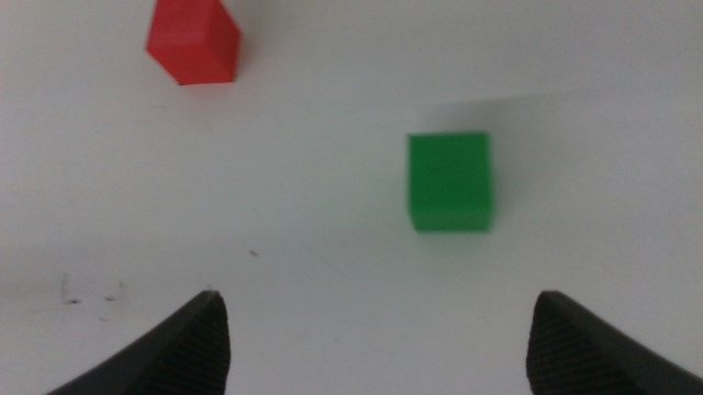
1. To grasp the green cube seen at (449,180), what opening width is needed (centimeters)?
Looks like 4.9 cm.
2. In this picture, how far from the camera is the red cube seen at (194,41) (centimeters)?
The depth is 36.6 cm.
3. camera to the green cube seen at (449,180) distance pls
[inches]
11.6 in or so.
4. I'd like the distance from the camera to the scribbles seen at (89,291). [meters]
Somewhere near 0.375 m.
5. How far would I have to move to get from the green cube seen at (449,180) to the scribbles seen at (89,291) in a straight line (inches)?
Roughly 11.0 in in a straight line.
